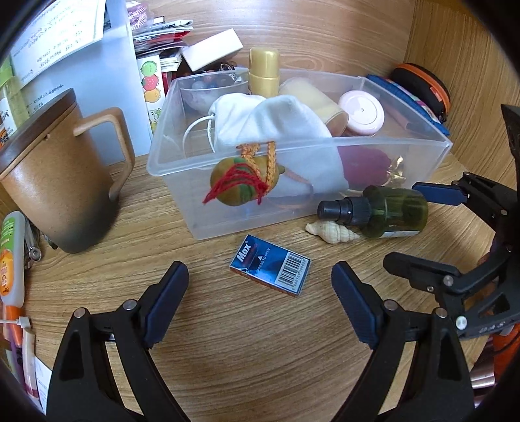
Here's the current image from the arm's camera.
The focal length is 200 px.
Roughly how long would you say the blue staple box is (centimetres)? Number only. 4.8
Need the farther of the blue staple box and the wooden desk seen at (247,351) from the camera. blue staple box
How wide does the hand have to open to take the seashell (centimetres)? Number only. 1.5
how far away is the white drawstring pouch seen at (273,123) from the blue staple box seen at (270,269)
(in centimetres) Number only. 8.5
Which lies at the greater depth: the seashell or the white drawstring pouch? seashell
